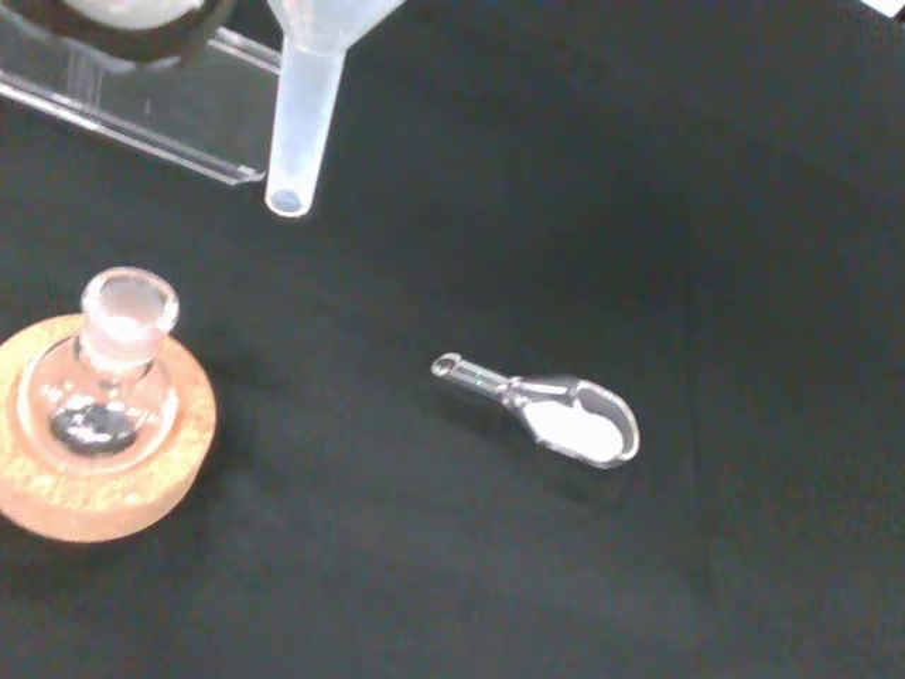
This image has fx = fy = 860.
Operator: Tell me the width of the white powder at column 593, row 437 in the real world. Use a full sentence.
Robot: For the white powder at column 593, row 437, the width is 0.020 metres.
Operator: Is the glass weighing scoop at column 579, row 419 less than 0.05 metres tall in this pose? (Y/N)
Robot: Y
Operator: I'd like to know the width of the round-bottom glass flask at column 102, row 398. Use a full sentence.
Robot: Side to side, the width of the round-bottom glass flask at column 102, row 398 is about 0.046 metres.
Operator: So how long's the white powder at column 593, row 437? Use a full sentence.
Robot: The real-world length of the white powder at column 593, row 437 comes to approximately 0.054 metres.
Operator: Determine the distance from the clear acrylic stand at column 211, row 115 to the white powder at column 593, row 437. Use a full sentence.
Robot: distance from the clear acrylic stand at column 211, row 115 to the white powder at column 593, row 437 is roughly 0.250 metres
